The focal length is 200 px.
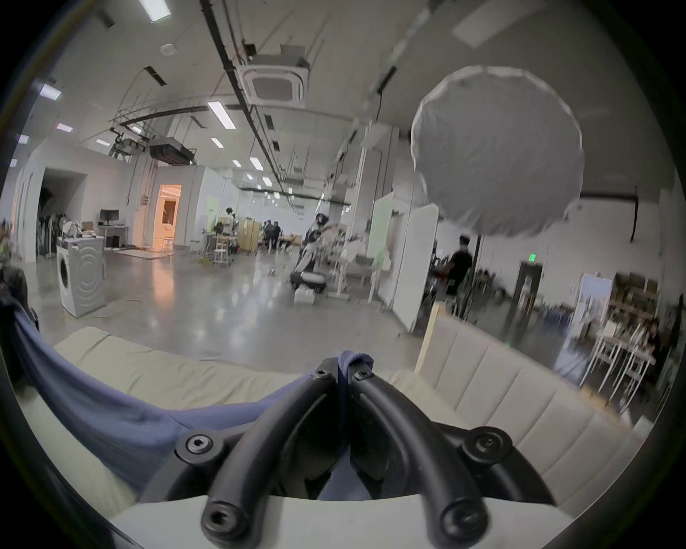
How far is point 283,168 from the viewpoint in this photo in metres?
6.900

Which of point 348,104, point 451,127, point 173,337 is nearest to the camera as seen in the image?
point 451,127

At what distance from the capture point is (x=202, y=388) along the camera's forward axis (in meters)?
0.567

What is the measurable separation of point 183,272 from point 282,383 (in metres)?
4.333

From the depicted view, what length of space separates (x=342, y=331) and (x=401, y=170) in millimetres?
5633

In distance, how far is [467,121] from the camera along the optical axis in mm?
541

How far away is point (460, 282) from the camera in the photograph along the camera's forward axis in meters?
3.461

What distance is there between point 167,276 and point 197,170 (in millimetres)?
4151

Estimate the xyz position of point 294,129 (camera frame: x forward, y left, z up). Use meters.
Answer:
(5.916, 1.734, 5.197)

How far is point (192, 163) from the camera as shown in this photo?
496.1 cm

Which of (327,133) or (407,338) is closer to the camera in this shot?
(407,338)

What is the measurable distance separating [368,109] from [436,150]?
4.730 metres

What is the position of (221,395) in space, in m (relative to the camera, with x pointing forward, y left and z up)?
(0.572, 0.445, -0.441)

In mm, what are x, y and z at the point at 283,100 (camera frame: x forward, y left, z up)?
(2362, 952, 2779)

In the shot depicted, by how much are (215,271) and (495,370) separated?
5024mm

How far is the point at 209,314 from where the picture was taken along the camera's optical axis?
217.9cm

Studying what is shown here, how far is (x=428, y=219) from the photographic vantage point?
2.482 metres

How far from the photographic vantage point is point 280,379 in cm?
75.7

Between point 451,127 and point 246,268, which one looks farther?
point 246,268

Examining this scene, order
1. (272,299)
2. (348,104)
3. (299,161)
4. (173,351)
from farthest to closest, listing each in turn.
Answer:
1. (299,161)
2. (348,104)
3. (272,299)
4. (173,351)

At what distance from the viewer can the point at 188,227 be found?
17.170ft

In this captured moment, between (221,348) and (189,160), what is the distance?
6.828m

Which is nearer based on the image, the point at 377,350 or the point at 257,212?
the point at 377,350
